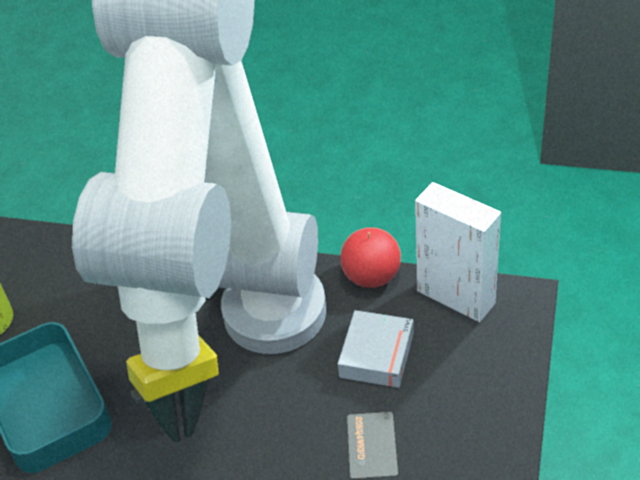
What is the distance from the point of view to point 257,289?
1248 mm

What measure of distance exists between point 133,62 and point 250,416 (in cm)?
52.1

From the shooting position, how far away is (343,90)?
272.8 cm

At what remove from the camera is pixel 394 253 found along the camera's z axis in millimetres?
1337

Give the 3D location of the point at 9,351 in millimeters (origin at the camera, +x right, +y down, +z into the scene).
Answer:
(-395, 142, 1320)

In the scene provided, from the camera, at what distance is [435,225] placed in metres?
1.250

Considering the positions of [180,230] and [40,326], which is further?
[40,326]

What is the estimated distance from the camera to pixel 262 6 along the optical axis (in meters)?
3.032

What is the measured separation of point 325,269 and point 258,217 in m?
0.283

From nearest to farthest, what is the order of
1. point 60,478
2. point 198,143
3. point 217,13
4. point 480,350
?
point 217,13 → point 198,143 → point 60,478 → point 480,350

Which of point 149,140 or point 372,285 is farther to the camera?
point 372,285

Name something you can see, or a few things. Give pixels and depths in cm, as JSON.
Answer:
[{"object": "card", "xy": [372, 445], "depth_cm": 120.6}, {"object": "box", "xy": [376, 348], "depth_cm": 126.8}]

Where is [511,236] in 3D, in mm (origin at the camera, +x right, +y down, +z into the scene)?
(428, -8, 2316)

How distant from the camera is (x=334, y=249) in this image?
2333 mm

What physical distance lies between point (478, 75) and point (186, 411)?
188.5 centimetres

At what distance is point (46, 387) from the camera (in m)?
1.301

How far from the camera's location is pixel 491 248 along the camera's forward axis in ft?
4.076

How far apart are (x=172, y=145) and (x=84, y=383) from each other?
1.707ft
